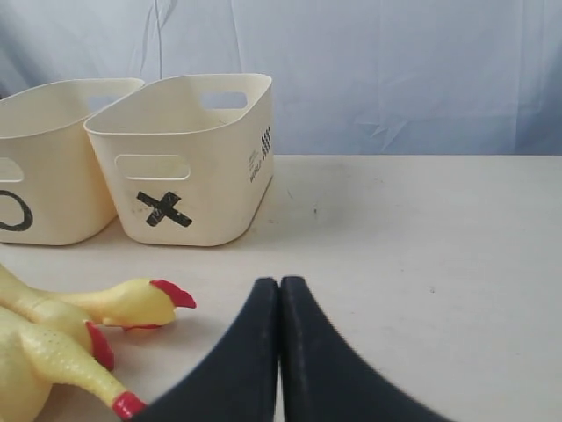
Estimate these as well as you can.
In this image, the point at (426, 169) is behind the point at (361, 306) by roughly 22 centimetres.
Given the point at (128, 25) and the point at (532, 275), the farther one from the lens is the point at (128, 25).
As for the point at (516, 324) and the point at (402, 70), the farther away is the point at (402, 70).
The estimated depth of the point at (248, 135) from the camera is 47 centimetres.
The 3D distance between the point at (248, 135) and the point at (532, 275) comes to 31 centimetres.
